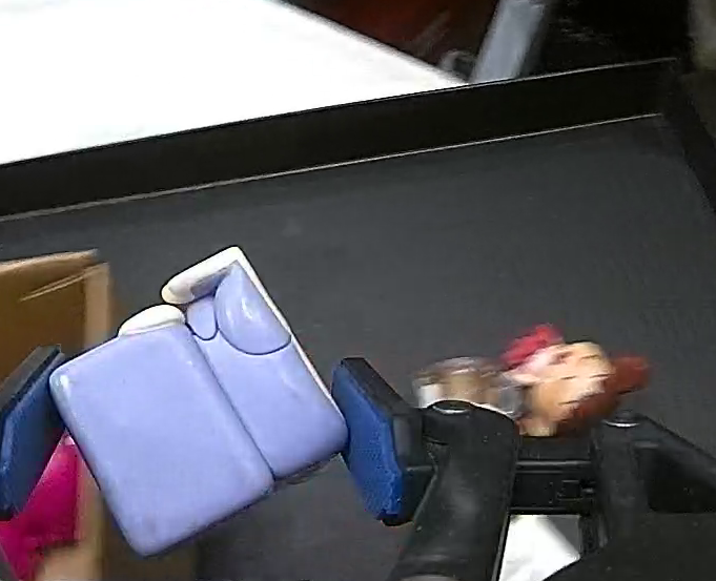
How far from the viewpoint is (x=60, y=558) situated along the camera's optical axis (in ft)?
0.782

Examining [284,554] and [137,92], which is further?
[137,92]

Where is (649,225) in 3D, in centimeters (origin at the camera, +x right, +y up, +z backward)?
(12.3, 2.4, -31.3)

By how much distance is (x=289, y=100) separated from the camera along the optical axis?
14.76 inches

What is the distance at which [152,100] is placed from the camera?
0.387 m

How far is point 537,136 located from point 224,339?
25.6 cm

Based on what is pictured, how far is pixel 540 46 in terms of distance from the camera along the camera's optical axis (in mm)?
677

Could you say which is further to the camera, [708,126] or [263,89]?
[263,89]

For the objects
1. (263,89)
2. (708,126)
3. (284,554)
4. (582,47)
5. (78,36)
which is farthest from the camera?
(582,47)

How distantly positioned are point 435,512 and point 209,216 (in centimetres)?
27.1

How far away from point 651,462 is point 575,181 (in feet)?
0.833

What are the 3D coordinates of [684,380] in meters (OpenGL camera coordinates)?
(0.123, -0.036, -0.274)

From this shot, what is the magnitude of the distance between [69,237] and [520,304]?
195 millimetres

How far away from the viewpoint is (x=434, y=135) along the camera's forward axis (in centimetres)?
33.8

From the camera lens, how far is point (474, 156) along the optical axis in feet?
1.114

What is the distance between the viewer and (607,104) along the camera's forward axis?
0.337 m

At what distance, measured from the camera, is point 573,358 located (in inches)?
9.96
